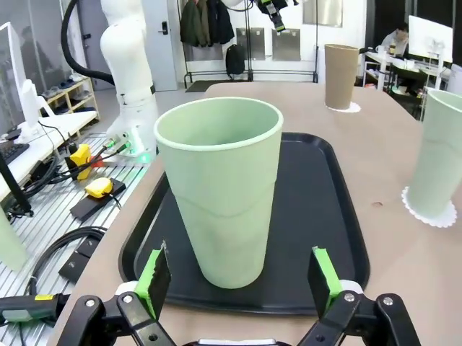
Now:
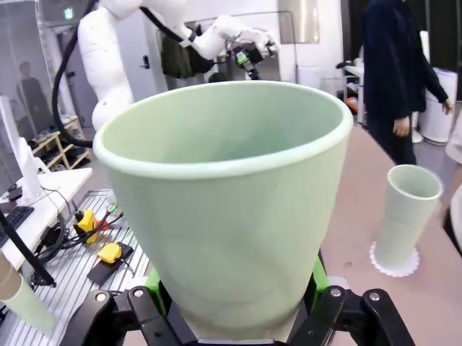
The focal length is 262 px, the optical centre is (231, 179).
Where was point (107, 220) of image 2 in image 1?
[102, 155]
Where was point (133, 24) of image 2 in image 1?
out of view
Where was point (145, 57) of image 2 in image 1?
[164, 23]
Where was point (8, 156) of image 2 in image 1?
[15, 110]
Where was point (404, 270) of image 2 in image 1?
[441, 221]
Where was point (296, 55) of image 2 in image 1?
[317, 36]
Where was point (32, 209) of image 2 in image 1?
[27, 145]
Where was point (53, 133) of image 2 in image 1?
[63, 90]
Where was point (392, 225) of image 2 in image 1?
[434, 152]
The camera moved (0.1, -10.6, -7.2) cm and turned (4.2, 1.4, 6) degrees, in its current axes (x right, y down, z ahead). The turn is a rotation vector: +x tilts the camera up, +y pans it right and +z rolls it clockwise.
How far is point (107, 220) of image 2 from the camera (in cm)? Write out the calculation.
Same point in image 1: (102, 155)
Lens distortion: too large to triangulate
Depth by eye ≈ 74.4 cm
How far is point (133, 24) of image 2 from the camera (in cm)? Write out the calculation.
Same point in image 1: out of view, so can't triangulate
Depth by eye ≈ 311.5 cm
